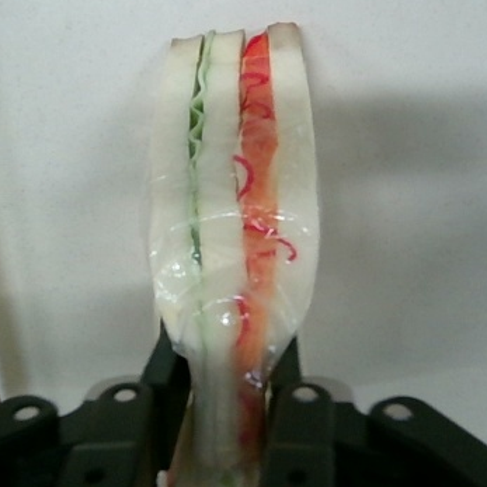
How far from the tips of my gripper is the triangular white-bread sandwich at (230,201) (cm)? 5.0 cm
